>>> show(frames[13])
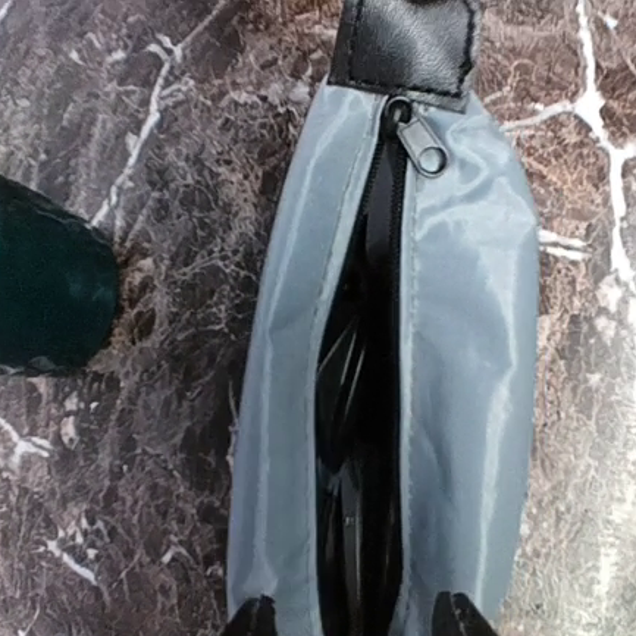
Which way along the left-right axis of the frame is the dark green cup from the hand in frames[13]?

left

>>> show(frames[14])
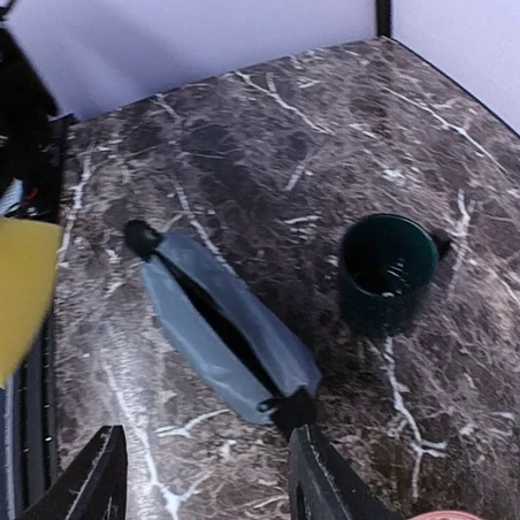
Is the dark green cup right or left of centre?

right

